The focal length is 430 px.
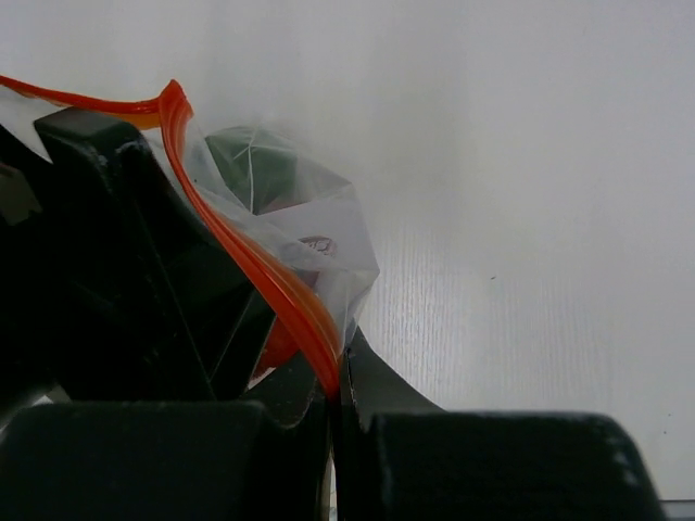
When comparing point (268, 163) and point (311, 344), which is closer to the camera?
point (311, 344)

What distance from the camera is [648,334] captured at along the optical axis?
1.058ft

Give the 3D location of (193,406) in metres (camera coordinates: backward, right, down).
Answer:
(-0.033, -0.012, 0.011)

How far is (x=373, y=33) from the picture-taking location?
0.315m

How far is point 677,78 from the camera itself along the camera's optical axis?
0.331m

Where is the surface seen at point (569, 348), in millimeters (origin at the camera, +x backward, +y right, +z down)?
(-318, 167, 64)

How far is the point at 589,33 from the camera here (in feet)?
1.072

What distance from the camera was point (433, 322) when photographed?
0.311 meters

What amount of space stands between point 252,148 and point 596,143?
261mm

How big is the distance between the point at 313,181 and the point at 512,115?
0.521 ft

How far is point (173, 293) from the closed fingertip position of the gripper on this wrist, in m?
0.060

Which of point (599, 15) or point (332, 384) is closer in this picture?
point (332, 384)

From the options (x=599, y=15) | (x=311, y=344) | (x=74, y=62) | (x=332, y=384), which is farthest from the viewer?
(x=599, y=15)

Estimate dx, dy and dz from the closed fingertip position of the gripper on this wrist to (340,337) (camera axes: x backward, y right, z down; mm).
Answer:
(28, 2, 1)

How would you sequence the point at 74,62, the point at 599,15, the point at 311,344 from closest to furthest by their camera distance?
the point at 311,344
the point at 74,62
the point at 599,15

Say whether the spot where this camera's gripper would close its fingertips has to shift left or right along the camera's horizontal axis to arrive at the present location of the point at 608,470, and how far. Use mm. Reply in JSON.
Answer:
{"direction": "right", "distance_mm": 22}

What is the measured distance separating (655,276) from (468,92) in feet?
0.661

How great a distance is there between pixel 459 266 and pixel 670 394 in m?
0.192

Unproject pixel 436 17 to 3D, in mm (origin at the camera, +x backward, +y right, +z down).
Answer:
(-319, 67, -186)

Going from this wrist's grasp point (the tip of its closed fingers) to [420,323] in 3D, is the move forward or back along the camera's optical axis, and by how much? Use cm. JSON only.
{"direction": "forward", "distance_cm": 16.2}

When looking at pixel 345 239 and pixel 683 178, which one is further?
pixel 683 178

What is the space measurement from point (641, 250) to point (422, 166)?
7.14 inches

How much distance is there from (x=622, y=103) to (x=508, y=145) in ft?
0.326

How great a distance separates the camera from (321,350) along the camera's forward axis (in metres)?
0.107

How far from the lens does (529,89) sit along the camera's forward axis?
1.057 feet

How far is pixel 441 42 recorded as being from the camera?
319mm

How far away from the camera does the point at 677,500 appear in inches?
12.51
